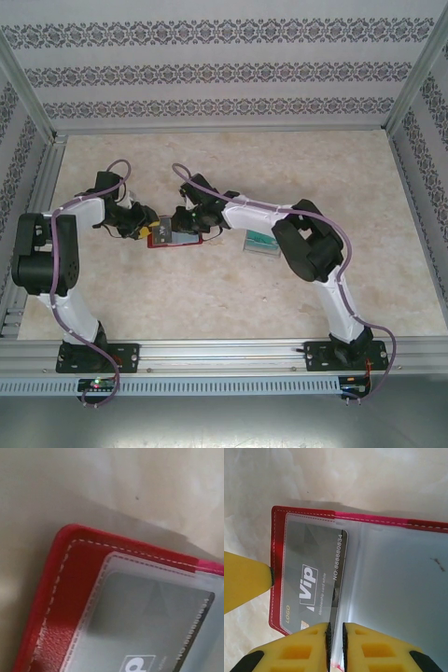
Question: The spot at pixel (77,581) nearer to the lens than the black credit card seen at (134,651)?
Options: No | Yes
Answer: Yes

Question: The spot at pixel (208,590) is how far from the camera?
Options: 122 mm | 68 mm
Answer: 122 mm

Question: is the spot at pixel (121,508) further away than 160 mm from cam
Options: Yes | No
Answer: No

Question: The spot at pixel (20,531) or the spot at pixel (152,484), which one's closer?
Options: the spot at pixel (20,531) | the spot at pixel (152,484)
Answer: the spot at pixel (20,531)

